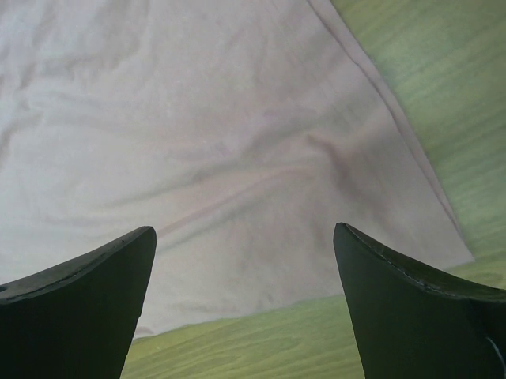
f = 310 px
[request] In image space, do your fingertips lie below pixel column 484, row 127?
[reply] Yes.
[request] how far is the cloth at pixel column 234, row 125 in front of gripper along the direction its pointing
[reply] 11.3 cm.
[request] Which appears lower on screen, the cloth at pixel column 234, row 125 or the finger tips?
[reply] The finger tips.
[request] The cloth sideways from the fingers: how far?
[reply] Left: 1.0 cm.
